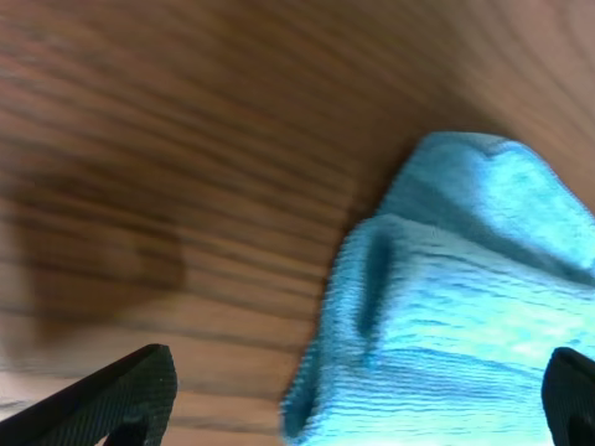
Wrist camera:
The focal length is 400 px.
[INFO] the blue cloth @ <485, 278> side relative to gripper (left/right): right
[INFO] forward reach from the gripper tips to the blue cloth @ <485, 278>: 62 millimetres
